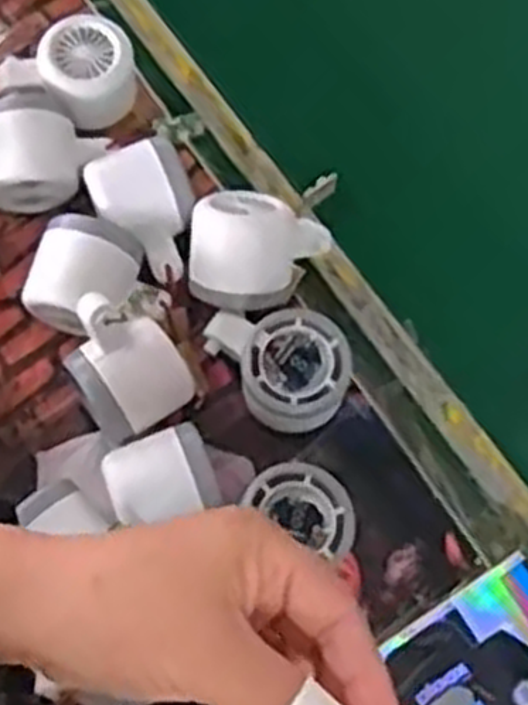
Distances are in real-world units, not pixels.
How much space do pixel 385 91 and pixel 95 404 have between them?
1.280ft

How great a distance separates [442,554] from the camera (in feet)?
1.96

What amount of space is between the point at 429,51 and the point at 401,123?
0.189 feet

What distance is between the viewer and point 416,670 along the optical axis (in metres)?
0.58

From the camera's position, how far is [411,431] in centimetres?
62.5

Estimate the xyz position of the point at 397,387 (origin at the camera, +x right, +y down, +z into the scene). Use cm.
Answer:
(7.7, 2.0, 63.3)

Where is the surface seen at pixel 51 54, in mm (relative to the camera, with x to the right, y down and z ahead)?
(-128, -180, 631)

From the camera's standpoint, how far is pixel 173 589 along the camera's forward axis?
0.33m

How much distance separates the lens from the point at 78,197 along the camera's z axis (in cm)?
64.3

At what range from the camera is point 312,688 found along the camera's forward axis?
1.090 ft

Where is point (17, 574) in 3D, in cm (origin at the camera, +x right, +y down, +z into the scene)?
(-7.6, 6.8, 33.0)

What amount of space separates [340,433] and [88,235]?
7.15 inches

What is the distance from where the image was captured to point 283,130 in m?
0.86

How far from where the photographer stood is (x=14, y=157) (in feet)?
1.98

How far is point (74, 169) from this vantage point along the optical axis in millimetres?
623

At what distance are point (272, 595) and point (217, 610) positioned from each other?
0.02 meters

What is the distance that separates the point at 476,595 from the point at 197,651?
0.30 metres

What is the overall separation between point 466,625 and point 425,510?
6.3 cm
